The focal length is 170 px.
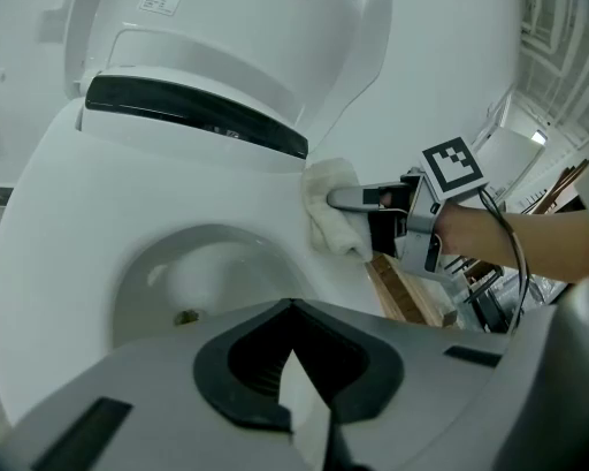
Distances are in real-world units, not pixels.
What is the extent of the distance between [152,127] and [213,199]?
9.7cm

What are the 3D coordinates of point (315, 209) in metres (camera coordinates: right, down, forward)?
(0.030, -0.037, 0.240)

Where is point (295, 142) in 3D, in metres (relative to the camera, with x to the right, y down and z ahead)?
(0.002, -0.143, 0.243)

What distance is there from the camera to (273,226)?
0.708 ft

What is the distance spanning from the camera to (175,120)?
12.7 cm

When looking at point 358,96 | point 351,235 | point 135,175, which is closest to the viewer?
point 135,175

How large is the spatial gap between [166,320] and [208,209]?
0.881 feet

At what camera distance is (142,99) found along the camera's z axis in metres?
0.100

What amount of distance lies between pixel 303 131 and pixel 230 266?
0.964 ft

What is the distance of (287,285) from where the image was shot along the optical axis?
0.304 metres

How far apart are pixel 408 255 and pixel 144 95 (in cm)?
32.0

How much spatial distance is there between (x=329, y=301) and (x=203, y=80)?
330mm

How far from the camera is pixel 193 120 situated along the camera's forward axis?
0.139 meters

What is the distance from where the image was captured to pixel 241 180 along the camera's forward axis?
0.199m

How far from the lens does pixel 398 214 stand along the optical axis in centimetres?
18.3

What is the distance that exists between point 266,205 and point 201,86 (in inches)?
6.61

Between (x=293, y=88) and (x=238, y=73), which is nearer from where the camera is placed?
(x=238, y=73)

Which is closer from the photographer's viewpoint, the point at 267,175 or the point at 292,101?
the point at 267,175

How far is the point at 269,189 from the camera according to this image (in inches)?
8.83

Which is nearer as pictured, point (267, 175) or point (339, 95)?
point (267, 175)

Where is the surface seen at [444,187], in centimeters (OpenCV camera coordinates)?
(14.4, -4.3, 13.3)

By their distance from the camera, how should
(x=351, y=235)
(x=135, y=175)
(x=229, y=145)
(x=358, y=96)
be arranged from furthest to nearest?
(x=358, y=96) > (x=351, y=235) > (x=229, y=145) > (x=135, y=175)

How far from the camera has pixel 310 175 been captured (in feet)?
0.809
